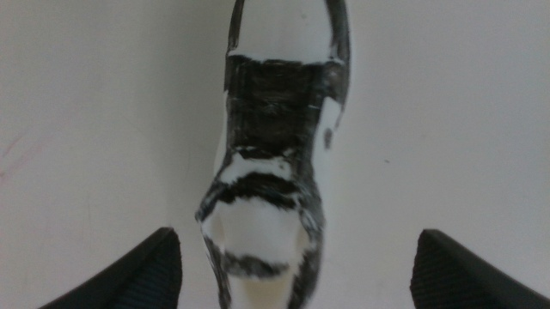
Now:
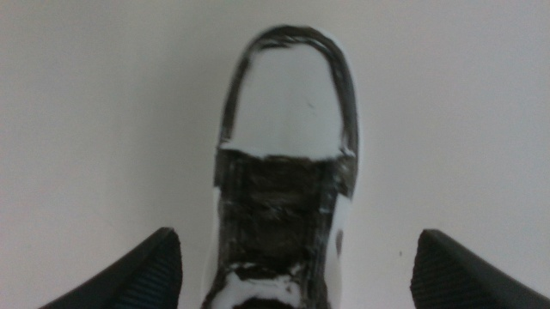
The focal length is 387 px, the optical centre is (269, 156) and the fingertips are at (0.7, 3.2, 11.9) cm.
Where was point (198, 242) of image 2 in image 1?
[214, 147]
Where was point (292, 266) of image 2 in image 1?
[285, 149]
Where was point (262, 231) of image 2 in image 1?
[262, 122]
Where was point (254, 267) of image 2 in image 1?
[255, 149]
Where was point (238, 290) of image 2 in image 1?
[241, 166]
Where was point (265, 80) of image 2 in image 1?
out of view
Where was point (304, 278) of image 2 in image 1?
[294, 159]
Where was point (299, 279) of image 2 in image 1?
[291, 159]
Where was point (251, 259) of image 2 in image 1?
[252, 144]
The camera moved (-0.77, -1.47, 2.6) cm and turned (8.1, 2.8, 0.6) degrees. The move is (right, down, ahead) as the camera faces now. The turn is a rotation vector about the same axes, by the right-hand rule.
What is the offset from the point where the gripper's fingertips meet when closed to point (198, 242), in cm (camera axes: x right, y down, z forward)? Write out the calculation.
Same point in image 1: (214, 147)
Lens distortion: small
Without the rotation = (214, 147) rotated by (-8.1, -2.8, -0.6) degrees = (194, 203)
Parallax in y = 203 − 242 = -39 px
Pixels from centre = 203 − 156 = 47 px
Depth = (focal length × move down − pixels from centre × move ahead) / parallax = (387 × (-1.47) − 47 × 2.6) / (-39) = (-568.89 − 122.2) / (-39) = -691.09 / (-39) = 17.7 cm
Right of the camera = (x − centre x) × depth / focal length = (198 − 269) × 17.7 / 387 = -3.2 cm
Down from the camera = (y − centre y) × depth / focal length = (242 − 156) × 17.7 / 387 = 3.9 cm
From the fingertips = (right, down, depth) − fingertips = (-3.2, 3.9, 17.7) − (0.7, 3.2, 11.9) = (-3.9, 0.7, 5.8) cm
Between the fingers? no
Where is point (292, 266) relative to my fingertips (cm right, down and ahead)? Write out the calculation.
Same point in image 1: (285, 149)
Lens distortion: small
Without the rotation = (285, 149) rotated by (-8.1, -2.8, -0.6) degrees = (266, 204)
Parallax in y = 204 − 266 = -62 px
Pixels from centre = 204 − 156 = 48 px
Depth = (focal length × move down − pixels from centre × move ahead) / parallax = (387 × (-1.47) − 48 × 2.6) / (-62) = (-568.89 − 124.8) / (-62) = -693.69 / (-62) = 11.2 cm
Right of the camera = (x − centre x) × depth / focal length = (292 − 269) × 11.2 / 387 = 0.7 cm
Down from the camera = (y − centre y) × depth / focal length = (266 − 156) × 11.2 / 387 = 3.2 cm
From the fingertips = (right, down, depth) − fingertips = (0.7, 3.2, 11.2) − (0.7, 3.2, 11.9) = (0.0, 0.0, -0.7) cm
Between the fingers? yes
